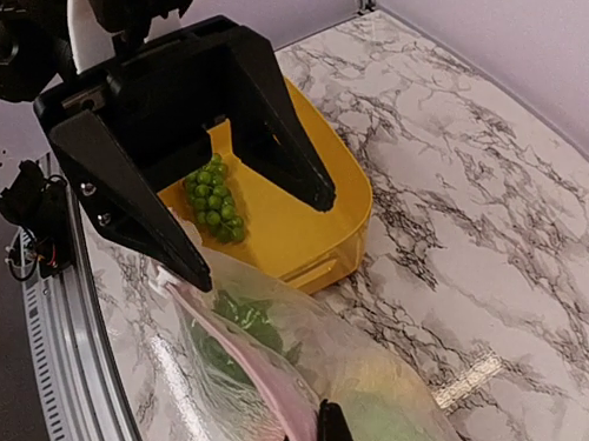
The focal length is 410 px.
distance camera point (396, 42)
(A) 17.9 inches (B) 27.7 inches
(B) 27.7 inches

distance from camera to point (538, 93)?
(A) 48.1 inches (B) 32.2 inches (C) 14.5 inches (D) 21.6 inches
(D) 21.6 inches

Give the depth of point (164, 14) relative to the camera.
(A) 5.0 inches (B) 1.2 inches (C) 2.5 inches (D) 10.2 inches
(A) 5.0 inches

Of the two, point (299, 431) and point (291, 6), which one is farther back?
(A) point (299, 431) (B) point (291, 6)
(B) point (291, 6)

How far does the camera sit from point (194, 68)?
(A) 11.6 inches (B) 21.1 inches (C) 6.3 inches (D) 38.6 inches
(C) 6.3 inches

